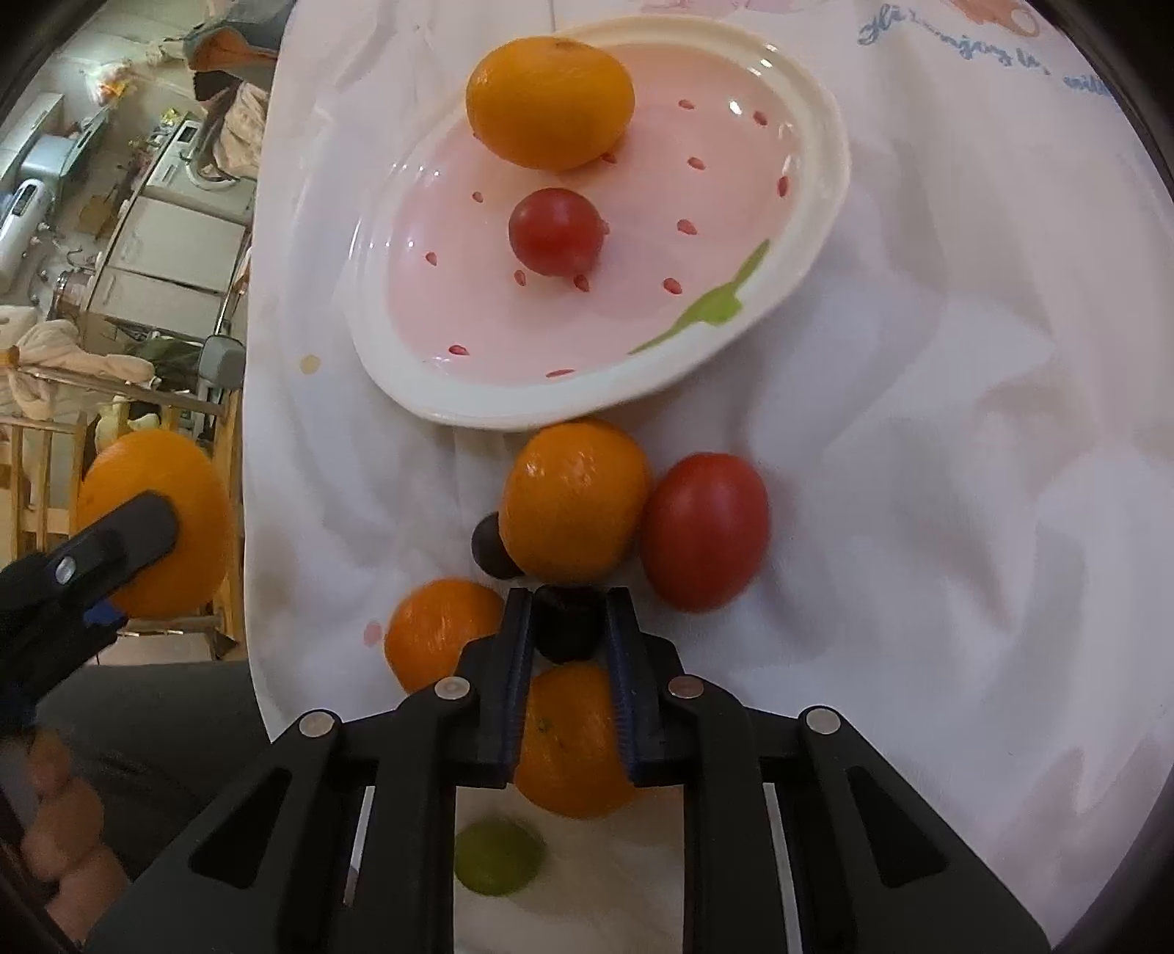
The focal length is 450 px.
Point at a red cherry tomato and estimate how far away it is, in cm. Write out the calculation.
Position in the image: (706, 514)
Endpoints: (704, 453), (704, 611)
Apparent size = 611 − 453 = 158 px
Physical size ≈ 3.9 cm
Distance = focal length × physical size ÷ apparent size = 450 × 3.9 ÷ 158 = 11.1 cm
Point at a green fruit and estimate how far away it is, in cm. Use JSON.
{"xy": [499, 856], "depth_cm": 11.5}
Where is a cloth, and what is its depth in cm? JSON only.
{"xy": [952, 412], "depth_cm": 8.5}
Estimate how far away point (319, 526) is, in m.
0.187
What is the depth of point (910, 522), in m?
0.091
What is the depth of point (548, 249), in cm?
13.7
